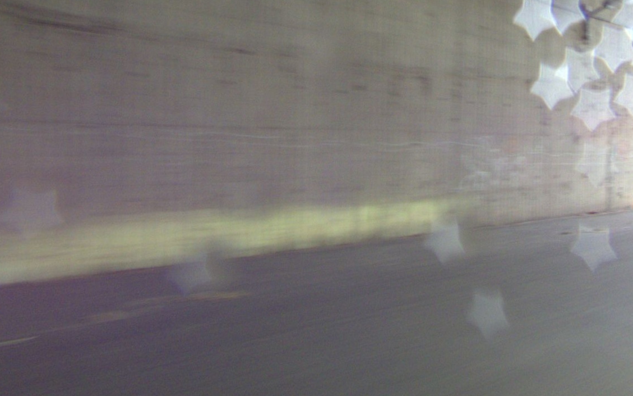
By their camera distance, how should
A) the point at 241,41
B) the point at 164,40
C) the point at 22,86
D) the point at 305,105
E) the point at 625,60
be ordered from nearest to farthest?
the point at 22,86 < the point at 164,40 < the point at 241,41 < the point at 305,105 < the point at 625,60

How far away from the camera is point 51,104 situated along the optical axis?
543cm

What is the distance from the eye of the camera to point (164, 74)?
234 inches

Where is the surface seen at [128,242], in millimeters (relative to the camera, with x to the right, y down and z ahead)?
(-1851, 418, 5913)

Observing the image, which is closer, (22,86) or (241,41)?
(22,86)

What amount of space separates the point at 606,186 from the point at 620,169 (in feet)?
2.18

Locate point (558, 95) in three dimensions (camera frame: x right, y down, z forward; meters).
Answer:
(4.50, -1.81, 9.77)

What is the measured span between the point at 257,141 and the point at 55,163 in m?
2.05

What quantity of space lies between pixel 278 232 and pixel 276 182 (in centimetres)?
58

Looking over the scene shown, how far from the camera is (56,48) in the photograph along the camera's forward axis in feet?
17.7

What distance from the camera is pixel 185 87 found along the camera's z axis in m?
6.09

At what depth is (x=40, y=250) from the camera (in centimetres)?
552

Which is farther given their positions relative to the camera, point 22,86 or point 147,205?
point 147,205

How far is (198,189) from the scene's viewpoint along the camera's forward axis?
627cm

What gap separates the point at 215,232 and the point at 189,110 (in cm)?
132

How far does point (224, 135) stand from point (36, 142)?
1.78 m

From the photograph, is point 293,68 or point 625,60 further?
point 625,60

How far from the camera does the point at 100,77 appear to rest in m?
5.62

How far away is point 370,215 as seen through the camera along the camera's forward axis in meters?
7.57

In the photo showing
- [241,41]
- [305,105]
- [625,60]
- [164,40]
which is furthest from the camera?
[625,60]

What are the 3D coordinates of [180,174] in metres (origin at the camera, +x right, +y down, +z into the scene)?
(-1.42, -0.25, 6.16)

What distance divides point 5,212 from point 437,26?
229 inches

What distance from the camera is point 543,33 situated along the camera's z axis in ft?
30.8
